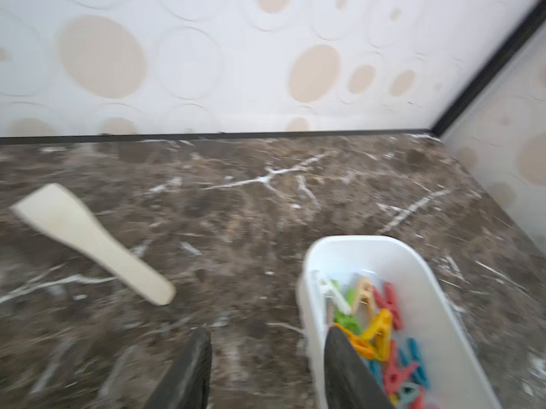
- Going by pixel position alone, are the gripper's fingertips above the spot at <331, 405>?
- Yes.
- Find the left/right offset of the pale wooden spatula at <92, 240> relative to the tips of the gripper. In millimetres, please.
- 202 mm to the left or so.
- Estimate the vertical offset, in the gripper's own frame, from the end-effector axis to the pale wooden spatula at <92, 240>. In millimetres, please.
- Go 93 mm down.
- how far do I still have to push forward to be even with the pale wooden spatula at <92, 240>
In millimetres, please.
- 184 mm from the fingertips.
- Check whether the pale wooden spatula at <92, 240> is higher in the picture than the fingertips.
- Yes.
